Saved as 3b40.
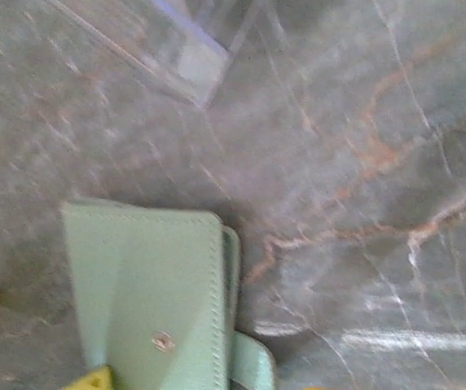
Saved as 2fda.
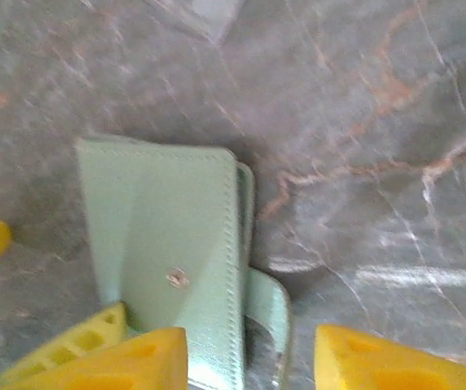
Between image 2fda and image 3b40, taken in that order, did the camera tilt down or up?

up

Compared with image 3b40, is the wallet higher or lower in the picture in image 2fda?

higher

